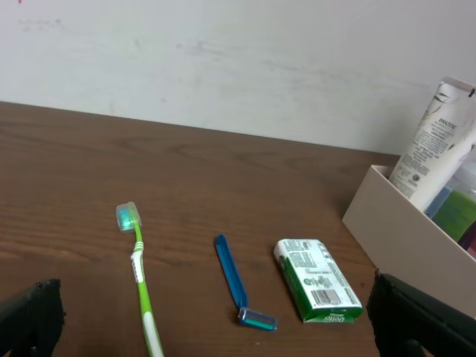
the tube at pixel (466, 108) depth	0.311 metres
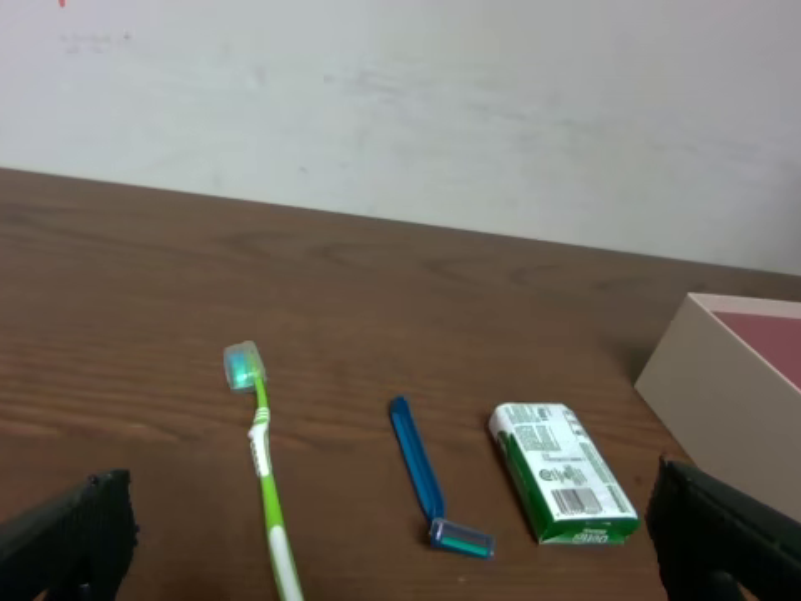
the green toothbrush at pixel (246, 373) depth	0.345 metres
